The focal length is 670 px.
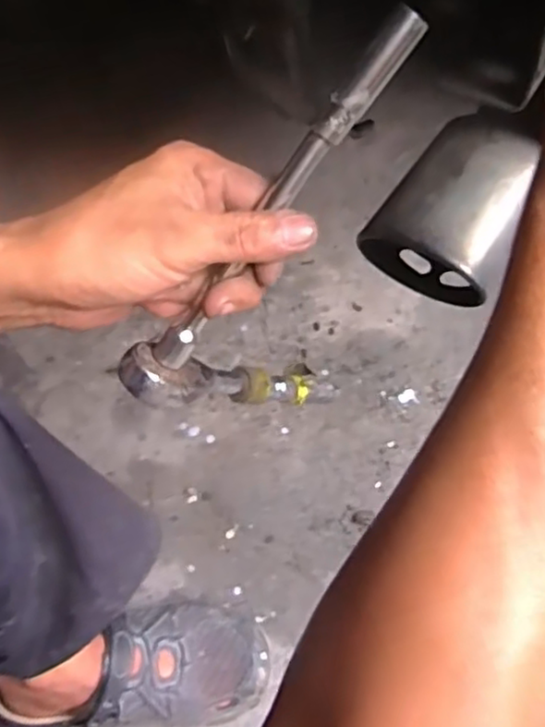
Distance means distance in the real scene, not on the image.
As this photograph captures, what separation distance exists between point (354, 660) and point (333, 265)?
79.9 centimetres

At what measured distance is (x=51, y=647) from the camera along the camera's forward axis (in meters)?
0.60

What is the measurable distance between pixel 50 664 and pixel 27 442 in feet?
0.91

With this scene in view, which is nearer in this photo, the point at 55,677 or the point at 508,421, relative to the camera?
the point at 508,421

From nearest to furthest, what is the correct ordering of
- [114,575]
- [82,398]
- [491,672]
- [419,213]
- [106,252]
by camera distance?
[491,672], [106,252], [419,213], [114,575], [82,398]

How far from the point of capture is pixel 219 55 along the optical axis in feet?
3.93

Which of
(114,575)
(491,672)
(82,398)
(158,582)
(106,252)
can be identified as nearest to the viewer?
(491,672)

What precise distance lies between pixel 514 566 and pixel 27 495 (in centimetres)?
37.6

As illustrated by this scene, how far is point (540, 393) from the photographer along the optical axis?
20.6 cm

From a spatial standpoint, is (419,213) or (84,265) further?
(419,213)

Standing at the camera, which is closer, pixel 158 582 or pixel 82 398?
pixel 158 582

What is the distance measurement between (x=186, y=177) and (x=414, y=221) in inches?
7.34

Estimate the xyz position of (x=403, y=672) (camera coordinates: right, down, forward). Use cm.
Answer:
(3.9, 9.1, 20.7)

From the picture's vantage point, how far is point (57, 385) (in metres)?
0.91

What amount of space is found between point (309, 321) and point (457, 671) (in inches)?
29.25

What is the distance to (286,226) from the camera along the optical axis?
0.986ft

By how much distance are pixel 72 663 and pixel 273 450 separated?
1.033 ft

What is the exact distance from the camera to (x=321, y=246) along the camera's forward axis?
1.02 meters

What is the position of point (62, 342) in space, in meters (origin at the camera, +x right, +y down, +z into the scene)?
(-0.286, -0.031, 0.939)

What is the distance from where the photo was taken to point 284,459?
2.716 ft

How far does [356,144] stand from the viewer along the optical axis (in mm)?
1100

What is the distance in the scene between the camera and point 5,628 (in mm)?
525

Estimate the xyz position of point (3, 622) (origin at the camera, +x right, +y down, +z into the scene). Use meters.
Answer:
(-0.193, 0.185, 0.518)
